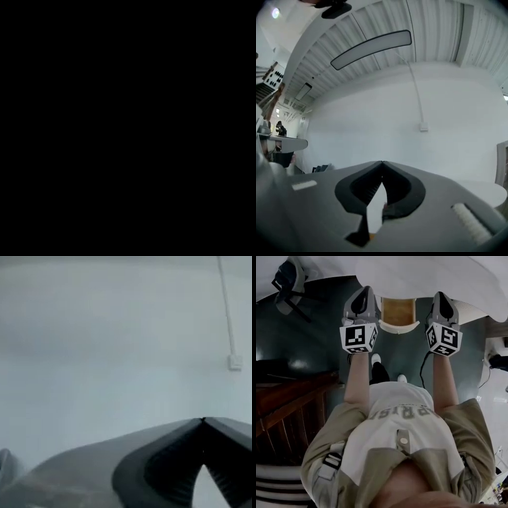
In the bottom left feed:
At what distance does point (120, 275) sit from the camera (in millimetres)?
969

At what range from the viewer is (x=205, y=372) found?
0.798 m

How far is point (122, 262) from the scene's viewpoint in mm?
983

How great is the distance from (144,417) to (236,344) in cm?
69.2

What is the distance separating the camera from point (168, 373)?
83.7 cm

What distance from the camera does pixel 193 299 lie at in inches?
33.67

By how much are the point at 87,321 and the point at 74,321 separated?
0.083 m

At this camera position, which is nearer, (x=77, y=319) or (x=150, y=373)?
(x=150, y=373)

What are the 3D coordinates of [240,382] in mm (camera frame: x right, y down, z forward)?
(639, 41, 751)

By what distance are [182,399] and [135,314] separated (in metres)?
0.571

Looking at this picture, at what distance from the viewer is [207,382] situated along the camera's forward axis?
792 millimetres

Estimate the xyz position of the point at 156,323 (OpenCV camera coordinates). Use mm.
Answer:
(162, -340, 881)

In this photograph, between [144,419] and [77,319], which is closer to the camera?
[144,419]

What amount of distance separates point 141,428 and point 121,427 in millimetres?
100

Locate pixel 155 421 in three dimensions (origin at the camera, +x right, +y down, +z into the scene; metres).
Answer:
(0.139, 0.205, 0.826)

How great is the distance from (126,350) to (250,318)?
864 mm

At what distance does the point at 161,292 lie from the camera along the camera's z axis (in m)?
0.901

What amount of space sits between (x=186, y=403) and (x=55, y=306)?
1.015 m

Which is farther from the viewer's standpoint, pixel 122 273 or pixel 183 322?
pixel 122 273

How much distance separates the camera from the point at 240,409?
2.423ft

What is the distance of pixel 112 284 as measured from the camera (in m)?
0.968
